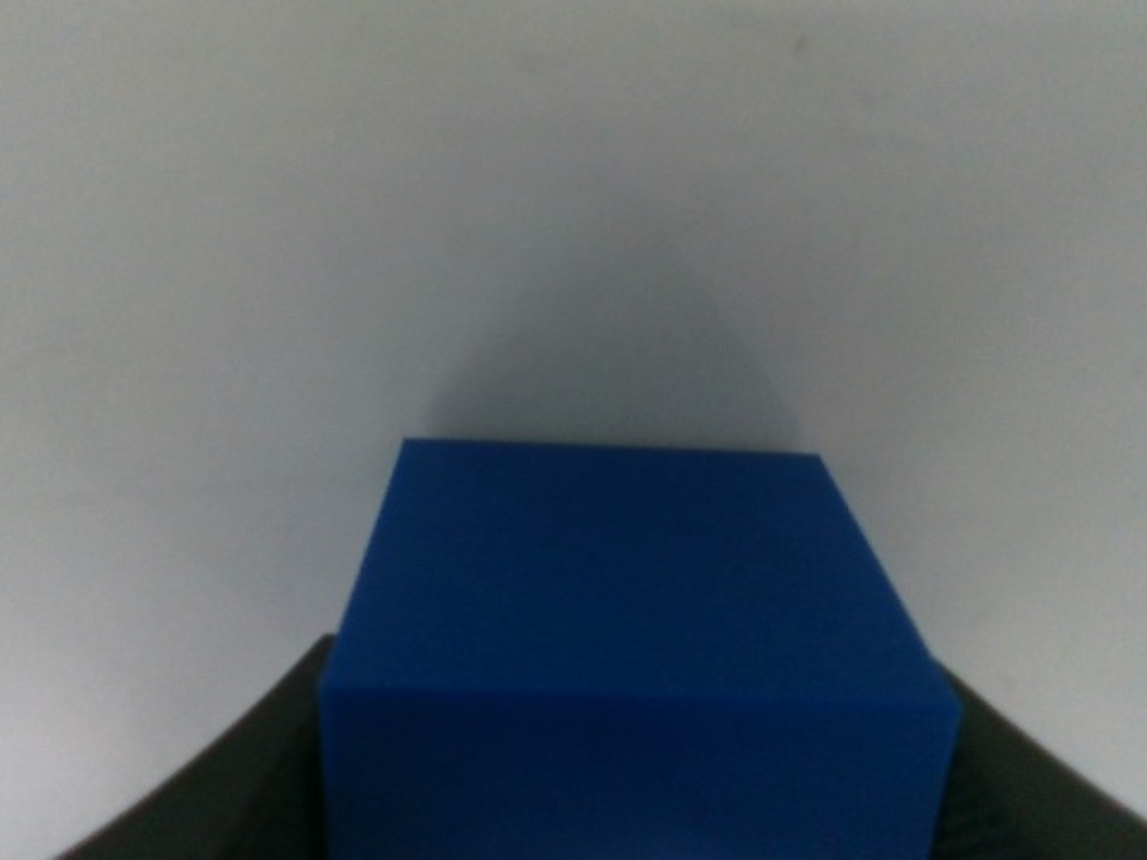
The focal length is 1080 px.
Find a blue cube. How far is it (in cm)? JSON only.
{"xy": [632, 682], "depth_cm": 9.0}
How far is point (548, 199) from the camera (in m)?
0.125
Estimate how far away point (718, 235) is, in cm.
12.7
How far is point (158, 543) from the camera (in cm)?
14.3
